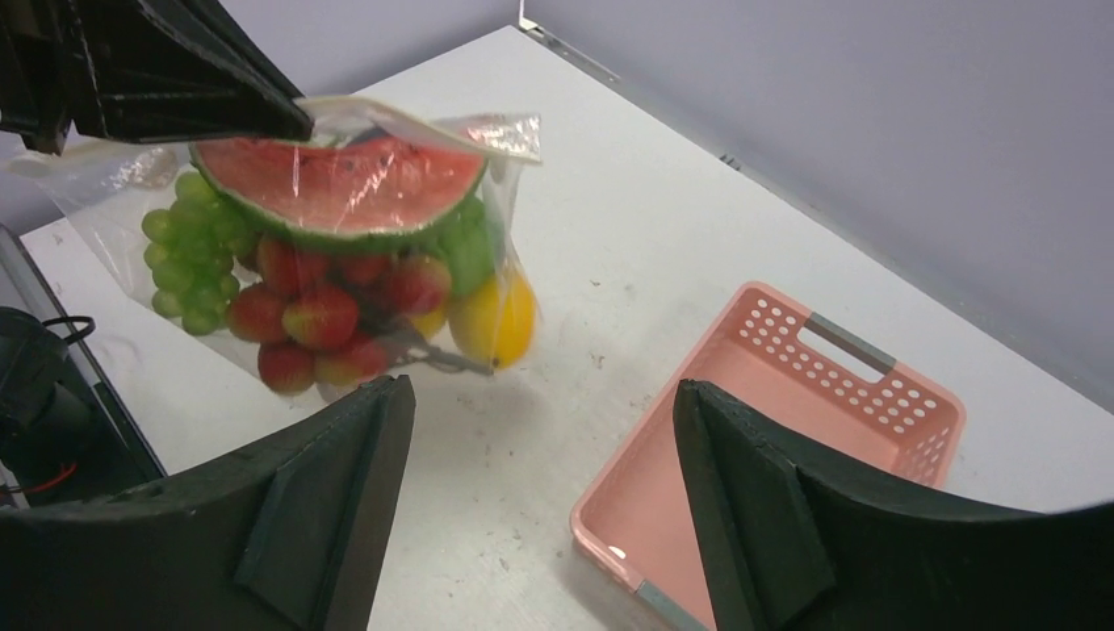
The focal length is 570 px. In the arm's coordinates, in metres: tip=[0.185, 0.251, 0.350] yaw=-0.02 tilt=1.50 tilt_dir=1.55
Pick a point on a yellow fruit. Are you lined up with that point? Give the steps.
Yellow fruit: at (493, 312)
Spot straight below the gripper: (519, 606)
Gap right in the image ≈ -0.025 m
Gap up in the image ≈ 0.144 m
Image right, in the arm's axes = (cos(yaw), sin(yaw)) = (cos(-0.02), sin(-0.02)) = (1.000, -0.020)
Image up, in the arm's axes = (-sin(yaw), cos(yaw)) = (0.020, 1.000)
Move = gap right × image right + gap up × image up = -0.025 × (1.000, -0.020) + 0.144 × (0.020, 1.000) = (-0.022, 0.144) m
Goal = tip + move = (0.185, 0.251) + (-0.022, 0.144) = (0.163, 0.395) m
Length of the move = √((-0.022)² + 0.144²) = 0.146 m
Lined up (within 0.02 m)? 0.146 ≥ 0.02, so no
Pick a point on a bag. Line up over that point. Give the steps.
Bag: at (318, 250)
Spot straight below the gripper: (519, 606)
Gap right in the image ≈ -0.110 m
Gap up in the image ≈ 0.122 m
Image right, in the arm's axes = (cos(yaw), sin(yaw)) = (cos(-0.02), sin(-0.02)) = (1.000, -0.020)
Image up, in the arm's axes = (-sin(yaw), cos(yaw)) = (0.020, 1.000)
Move = gap right × image right + gap up × image up = -0.110 × (1.000, -0.020) + 0.122 × (0.020, 1.000) = (-0.108, 0.124) m
Goal = tip + move = (0.185, 0.251) + (-0.108, 0.124) = (0.077, 0.375) m
Length of the move = √((-0.108)² + 0.124²) = 0.164 m
Lined up before moving (within 0.02 m)? 0.164 ≥ 0.02, so no
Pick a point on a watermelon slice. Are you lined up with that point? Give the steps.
Watermelon slice: at (357, 197)
Spot straight below the gripper: (519, 606)
Gap right in the image ≈ -0.091 m
Gap up in the image ≈ 0.140 m
Image right, in the arm's axes = (cos(yaw), sin(yaw)) = (cos(-0.02), sin(-0.02)) = (1.000, -0.020)
Image up, in the arm's axes = (-sin(yaw), cos(yaw)) = (0.020, 1.000)
Move = gap right × image right + gap up × image up = -0.091 × (1.000, -0.020) + 0.140 × (0.020, 1.000) = (-0.088, 0.142) m
Goal = tip + move = (0.185, 0.251) + (-0.088, 0.142) = (0.097, 0.393) m
Length of the move = √((-0.088)² + 0.142²) = 0.167 m
Lined up (within 0.02 m)? 0.167 ≥ 0.02, so no
